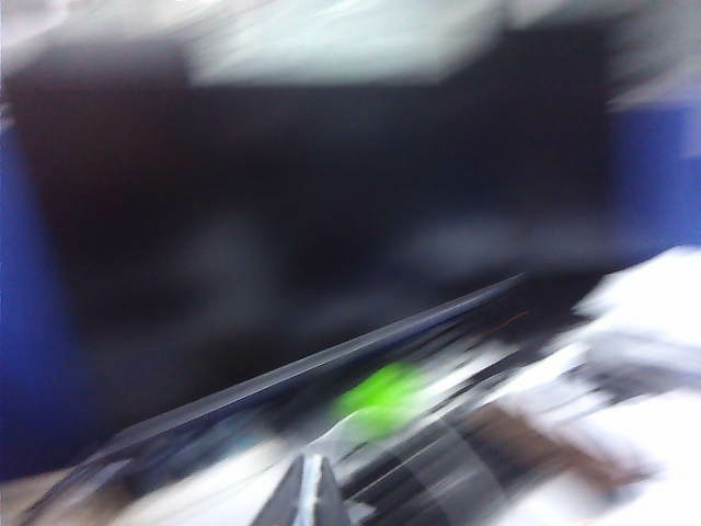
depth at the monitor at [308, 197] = 22 in
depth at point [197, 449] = 24 in
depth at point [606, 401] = 27 in
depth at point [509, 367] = 31 in
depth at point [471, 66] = 25 in
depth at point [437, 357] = 33 in
